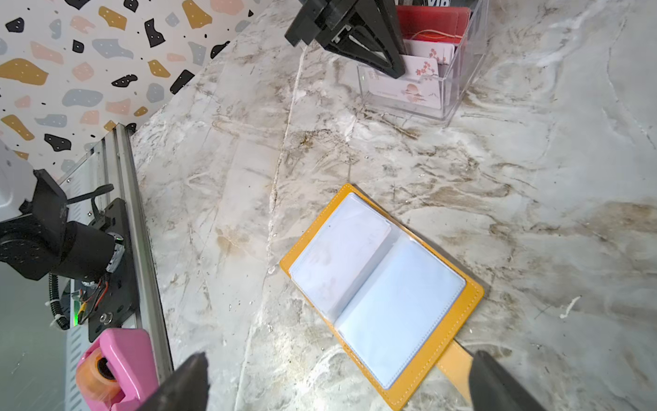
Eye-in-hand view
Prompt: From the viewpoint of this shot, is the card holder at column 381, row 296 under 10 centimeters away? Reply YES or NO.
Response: NO

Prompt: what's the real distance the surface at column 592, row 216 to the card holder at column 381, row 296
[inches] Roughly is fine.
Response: 6

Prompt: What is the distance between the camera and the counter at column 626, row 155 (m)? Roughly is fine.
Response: 0.22

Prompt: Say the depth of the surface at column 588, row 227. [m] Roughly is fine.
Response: 0.22

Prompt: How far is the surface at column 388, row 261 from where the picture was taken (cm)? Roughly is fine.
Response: 27

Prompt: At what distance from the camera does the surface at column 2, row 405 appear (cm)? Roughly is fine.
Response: 43

